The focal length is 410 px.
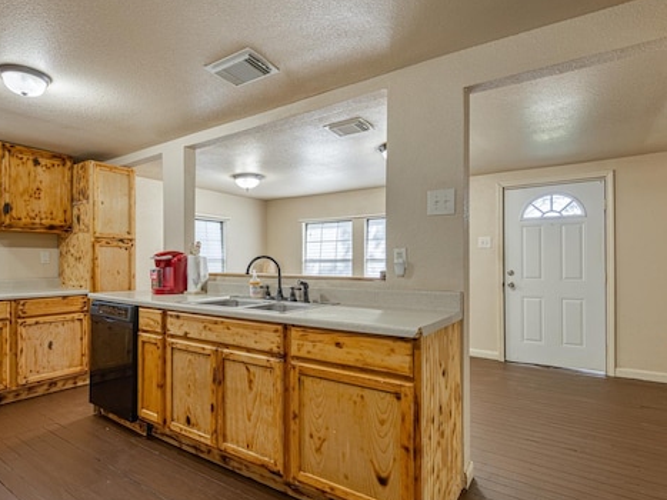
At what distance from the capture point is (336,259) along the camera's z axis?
680cm

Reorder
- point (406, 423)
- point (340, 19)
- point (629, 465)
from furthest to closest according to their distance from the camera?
point (629, 465)
point (340, 19)
point (406, 423)

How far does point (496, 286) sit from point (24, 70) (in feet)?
15.8

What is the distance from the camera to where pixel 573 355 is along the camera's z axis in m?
4.64

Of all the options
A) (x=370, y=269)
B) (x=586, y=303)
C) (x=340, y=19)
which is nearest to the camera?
(x=340, y=19)

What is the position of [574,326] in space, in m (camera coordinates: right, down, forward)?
(2.53, 0.82, 4.65)

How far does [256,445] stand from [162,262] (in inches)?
66.9

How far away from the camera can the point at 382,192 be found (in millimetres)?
6355

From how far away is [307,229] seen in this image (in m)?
7.04

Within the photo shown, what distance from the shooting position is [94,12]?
1782mm

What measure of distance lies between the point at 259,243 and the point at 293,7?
5553 millimetres

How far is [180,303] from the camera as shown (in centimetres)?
239

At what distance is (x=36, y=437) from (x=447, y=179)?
3.00 m

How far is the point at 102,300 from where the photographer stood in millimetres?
2814

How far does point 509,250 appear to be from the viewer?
16.3ft

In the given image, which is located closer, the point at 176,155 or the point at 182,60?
the point at 182,60

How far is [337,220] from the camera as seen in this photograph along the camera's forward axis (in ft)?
22.1

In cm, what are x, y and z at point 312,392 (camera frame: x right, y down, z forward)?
(-10, 65, 186)

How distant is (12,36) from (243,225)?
196 inches

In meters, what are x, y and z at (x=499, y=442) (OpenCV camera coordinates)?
(1.04, 1.23, 2.71)

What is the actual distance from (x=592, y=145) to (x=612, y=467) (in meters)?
2.77

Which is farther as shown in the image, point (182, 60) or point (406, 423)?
point (182, 60)

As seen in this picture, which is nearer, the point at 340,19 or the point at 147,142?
the point at 340,19
